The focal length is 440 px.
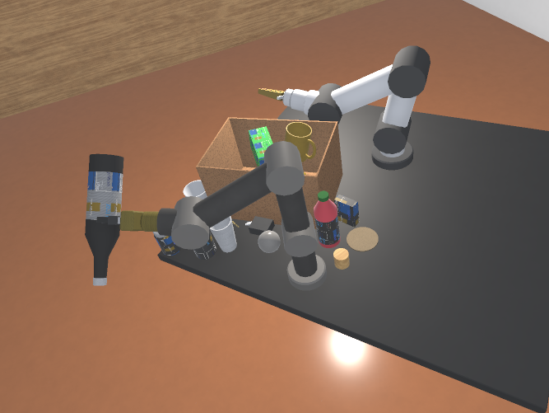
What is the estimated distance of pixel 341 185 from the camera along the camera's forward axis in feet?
4.894

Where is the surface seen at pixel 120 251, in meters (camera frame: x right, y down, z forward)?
(-0.903, 0.260, 2.621)

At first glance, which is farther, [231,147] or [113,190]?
[231,147]

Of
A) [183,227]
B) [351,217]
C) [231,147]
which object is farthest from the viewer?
[231,147]

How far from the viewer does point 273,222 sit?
140.4 cm

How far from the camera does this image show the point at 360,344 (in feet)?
6.393

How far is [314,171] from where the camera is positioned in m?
1.558

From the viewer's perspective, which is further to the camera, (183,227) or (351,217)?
(351,217)

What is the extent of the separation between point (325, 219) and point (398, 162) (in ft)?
1.351

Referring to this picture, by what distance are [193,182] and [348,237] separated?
541 mm

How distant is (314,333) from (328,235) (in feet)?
2.951

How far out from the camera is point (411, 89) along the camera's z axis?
1275mm

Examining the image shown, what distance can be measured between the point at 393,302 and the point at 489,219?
401 mm

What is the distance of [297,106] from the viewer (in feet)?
4.819

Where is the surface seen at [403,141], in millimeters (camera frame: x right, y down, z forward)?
(414, -208, 1412)

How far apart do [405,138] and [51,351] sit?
195.2 cm

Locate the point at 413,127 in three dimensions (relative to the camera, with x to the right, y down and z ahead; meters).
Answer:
(0.520, -0.295, 1.646)

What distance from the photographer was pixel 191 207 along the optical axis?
100.0cm

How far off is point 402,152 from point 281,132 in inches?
16.51

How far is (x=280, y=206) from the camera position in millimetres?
1041

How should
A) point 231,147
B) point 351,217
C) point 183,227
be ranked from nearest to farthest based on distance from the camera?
point 183,227
point 351,217
point 231,147

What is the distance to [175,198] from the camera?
2872 mm

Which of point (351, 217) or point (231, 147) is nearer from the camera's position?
point (351, 217)
